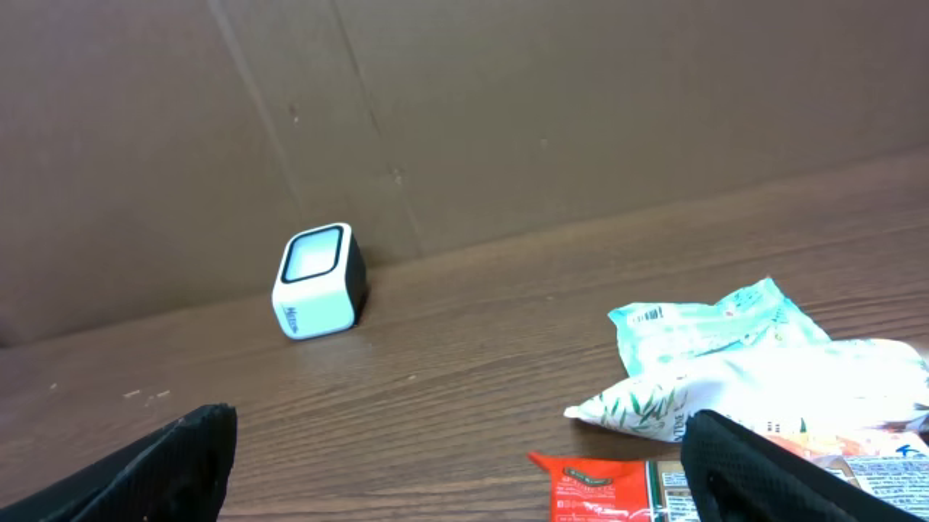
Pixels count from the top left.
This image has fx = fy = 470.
State the lateral offset of the white packet near (836, 386) with respect to the gripper tips. Roughly is fine.
Answer: Right by 21cm
How far is it from the fingertips to the teal packet near (669, 332)? Roughly is fine.
Answer: ~29cm
Tell me the along-axis distance from the gripper's tips to the white packet near (836, 386). Roughly is fine.
Answer: ~14cm
